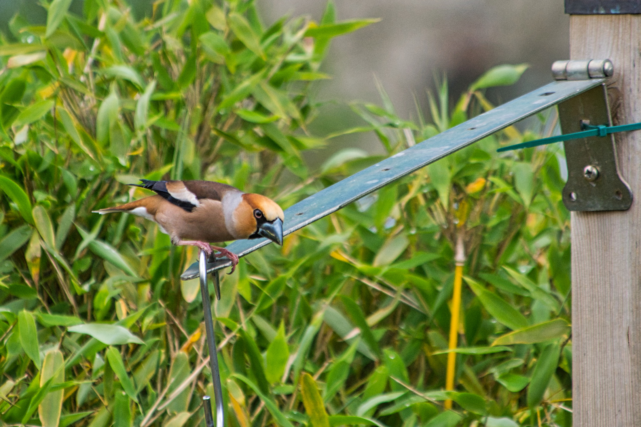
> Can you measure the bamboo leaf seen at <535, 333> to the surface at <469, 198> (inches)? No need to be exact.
Best guess: 7 inches.
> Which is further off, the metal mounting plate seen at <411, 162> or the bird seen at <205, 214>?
The bird sits farther back.
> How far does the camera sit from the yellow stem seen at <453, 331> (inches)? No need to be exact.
Around 41 inches.
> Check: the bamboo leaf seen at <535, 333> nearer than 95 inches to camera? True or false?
true
